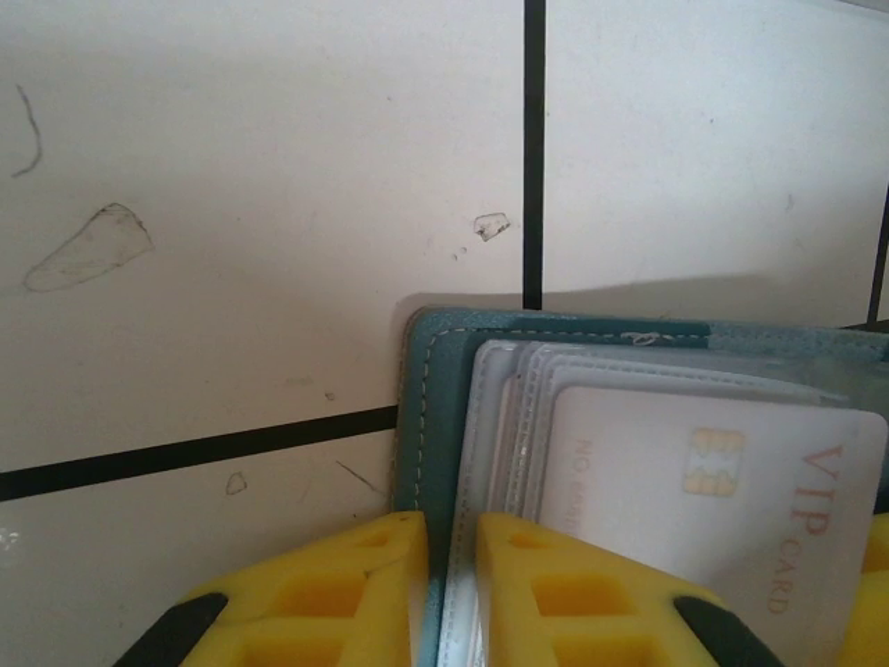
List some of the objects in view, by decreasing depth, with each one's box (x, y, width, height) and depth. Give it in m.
white VIP card: [539, 388, 349, 279], 0.091 m
teal card holder wallet: [392, 308, 497, 359], 0.087 m

